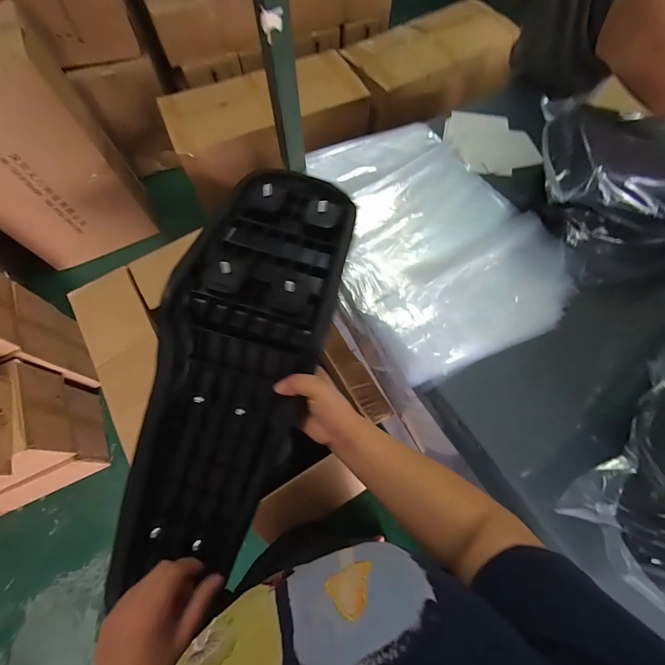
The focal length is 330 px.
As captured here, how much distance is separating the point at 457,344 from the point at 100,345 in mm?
966

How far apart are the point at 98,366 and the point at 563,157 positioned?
3.887 feet

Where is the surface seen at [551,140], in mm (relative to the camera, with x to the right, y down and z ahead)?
(404, -353, 612)

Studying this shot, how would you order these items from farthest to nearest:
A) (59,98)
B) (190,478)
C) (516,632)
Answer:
1. (59,98)
2. (190,478)
3. (516,632)

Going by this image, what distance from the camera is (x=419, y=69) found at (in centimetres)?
137.7

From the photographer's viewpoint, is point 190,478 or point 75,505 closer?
point 190,478

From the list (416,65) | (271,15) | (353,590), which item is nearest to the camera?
(353,590)

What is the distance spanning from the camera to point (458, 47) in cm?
139.8

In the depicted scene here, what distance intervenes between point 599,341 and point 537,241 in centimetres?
37.5

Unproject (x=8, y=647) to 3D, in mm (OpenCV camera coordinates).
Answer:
(-1066, 1038, 1093)

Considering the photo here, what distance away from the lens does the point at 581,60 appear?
76.5 centimetres

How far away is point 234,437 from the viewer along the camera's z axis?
1.370 feet

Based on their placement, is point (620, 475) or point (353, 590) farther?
point (620, 475)

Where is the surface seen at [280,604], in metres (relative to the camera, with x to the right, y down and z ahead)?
(-0.038, 0.202, 0.246)

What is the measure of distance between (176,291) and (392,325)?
0.386m

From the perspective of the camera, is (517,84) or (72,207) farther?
(72,207)

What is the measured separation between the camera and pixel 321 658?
206mm

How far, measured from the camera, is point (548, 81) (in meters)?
0.841

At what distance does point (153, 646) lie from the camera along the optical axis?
30.5 centimetres

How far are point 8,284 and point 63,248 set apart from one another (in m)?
0.437

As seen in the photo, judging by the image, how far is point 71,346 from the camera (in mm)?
1283

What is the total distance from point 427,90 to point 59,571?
7.703 feet

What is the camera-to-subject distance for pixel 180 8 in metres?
1.232
